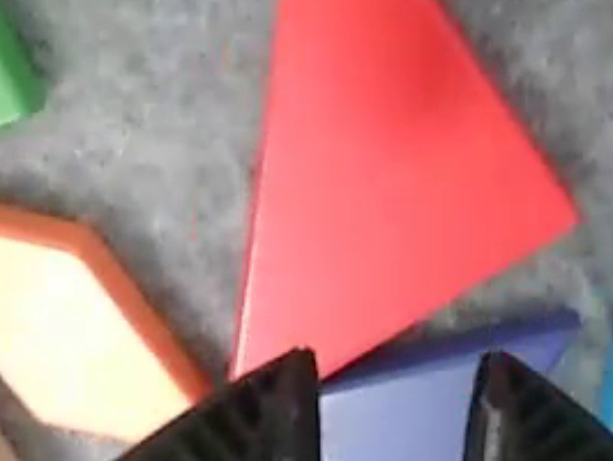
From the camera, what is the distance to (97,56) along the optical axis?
0.518 feet

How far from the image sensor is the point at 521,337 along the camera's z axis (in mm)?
165

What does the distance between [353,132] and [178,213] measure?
0.106 ft

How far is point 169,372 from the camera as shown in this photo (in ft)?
0.58

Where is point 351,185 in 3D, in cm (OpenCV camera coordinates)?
(0.7, -0.7, 16.0)

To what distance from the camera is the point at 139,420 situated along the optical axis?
0.598 feet

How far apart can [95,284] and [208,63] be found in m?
0.04

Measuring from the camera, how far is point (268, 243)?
6.53 inches

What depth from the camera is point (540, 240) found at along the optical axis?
0.523 ft

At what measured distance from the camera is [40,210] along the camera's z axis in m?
0.17

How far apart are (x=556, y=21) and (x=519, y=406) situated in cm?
5.9

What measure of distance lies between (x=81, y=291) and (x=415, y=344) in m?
0.06

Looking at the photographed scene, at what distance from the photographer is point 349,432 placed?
0.18 metres

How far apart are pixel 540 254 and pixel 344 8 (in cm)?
5.0

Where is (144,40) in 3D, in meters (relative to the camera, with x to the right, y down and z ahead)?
(-0.024, -0.028, 0.156)

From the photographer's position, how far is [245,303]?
0.17 m

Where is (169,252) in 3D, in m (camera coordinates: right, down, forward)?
(-0.022, 0.004, 0.172)

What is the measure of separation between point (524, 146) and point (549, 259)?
0.02 metres
